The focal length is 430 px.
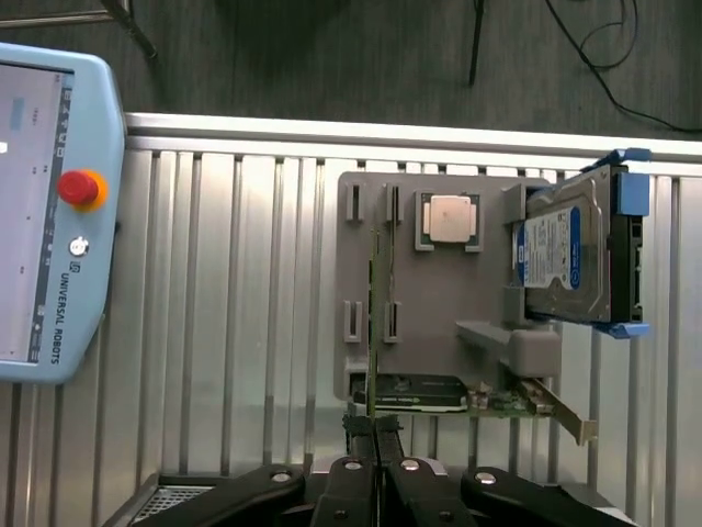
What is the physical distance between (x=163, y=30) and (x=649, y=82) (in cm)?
149.7

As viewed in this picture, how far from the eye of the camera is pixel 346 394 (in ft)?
1.219

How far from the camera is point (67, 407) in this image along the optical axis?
0.404 meters

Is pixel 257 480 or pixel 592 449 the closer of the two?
pixel 257 480

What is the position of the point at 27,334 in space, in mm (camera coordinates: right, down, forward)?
(-285, 58, 378)

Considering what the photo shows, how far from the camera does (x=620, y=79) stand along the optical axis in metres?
1.334

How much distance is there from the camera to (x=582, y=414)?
0.423 metres

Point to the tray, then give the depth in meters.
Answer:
(440, 317), 0.413 meters

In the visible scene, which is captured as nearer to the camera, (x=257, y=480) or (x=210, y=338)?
(x=257, y=480)

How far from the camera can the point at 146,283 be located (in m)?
0.410

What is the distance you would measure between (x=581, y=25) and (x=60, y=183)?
5.040ft

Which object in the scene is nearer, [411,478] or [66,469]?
[411,478]

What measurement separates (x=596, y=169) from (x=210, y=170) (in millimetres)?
328

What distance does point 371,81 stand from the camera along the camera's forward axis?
1.282 metres

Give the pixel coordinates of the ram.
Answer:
(373, 329)

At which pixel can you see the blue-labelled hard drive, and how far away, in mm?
[572,248], 310 mm

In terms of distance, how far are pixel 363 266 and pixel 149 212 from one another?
21.2cm

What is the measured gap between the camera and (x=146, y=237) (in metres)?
0.411

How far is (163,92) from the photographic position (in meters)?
1.251

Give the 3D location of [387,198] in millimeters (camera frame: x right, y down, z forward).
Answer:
(34, -64, 394)

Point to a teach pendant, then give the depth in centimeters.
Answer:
(45, 209), 38.1 centimeters
